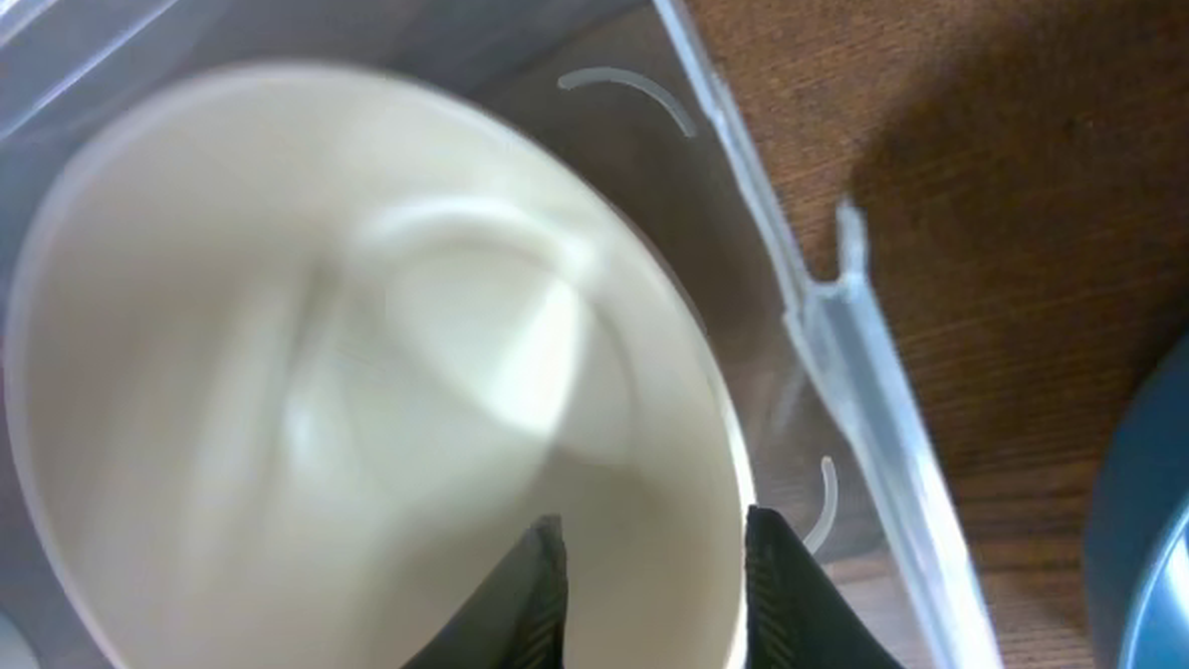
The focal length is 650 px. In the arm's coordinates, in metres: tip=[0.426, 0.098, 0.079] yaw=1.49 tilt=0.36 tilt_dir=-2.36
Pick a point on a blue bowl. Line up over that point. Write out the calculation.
Blue bowl: pixel (1149, 533)
Spot straight below the gripper: (726, 376)
Error right in the picture: about 0.074 m
Error up in the picture: about 0.000 m
Picture right, in the arm's axes = (cos(yaw), sin(yaw)) = (cos(1.49), sin(1.49)) = (0.081, 0.997)
Picture up, in the arm's axes = (-sin(yaw), cos(yaw)) = (-0.997, 0.081)
Move = error right * picture right + error up * picture up = 0.074 * (0.081, 0.997) + 0.000 * (-0.997, 0.081) = (0.006, 0.074) m
New position = tip + move = (0.426, 0.098) + (0.006, 0.074) = (0.432, 0.172) m
Length of the move = sqrt(0.006^2 + 0.074^2) = 0.074 m
Lined up before moving (within 0.02 m)? 0.074 >= 0.02, so no
